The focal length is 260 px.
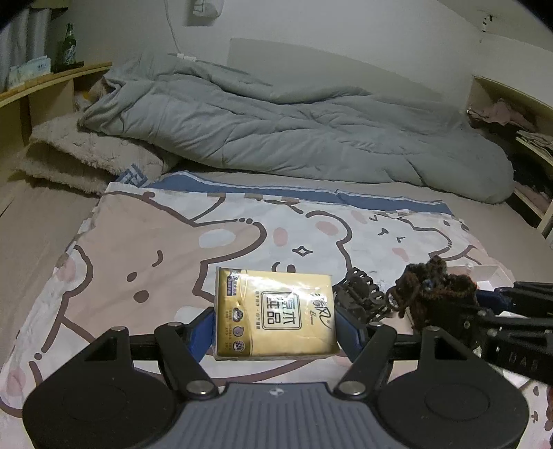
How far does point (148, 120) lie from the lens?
1.688 feet

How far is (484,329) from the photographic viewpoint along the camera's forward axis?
0.367 ft

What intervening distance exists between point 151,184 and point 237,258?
272 mm

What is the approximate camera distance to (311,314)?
0.138 meters

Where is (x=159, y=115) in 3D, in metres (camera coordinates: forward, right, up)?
(0.527, -0.288, 0.338)

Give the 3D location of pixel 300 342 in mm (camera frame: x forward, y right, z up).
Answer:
(132, 13, -48)

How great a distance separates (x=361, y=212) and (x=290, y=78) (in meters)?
0.816

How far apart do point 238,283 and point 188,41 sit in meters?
1.201

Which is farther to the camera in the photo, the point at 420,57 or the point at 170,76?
the point at 420,57

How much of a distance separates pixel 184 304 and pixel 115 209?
25.8cm

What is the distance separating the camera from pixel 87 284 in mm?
324

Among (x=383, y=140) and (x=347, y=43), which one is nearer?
(x=383, y=140)

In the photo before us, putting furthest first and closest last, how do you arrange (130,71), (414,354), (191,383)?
(130,71)
(414,354)
(191,383)

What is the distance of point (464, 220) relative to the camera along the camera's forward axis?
68.9cm

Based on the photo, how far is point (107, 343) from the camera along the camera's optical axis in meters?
0.077

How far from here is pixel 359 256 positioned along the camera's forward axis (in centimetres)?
47.2

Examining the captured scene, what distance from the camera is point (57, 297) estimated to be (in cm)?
27.8

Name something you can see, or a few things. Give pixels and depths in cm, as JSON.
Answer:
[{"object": "cartoon-bear blanket", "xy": [145, 248], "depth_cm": 40.8}, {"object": "beige fluffy pillow", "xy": [83, 159], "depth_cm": 45.9}, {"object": "gold tissue pack", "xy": [274, 312], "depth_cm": 13.7}, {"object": "crumpled grey duvet", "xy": [293, 134], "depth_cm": 70.4}]
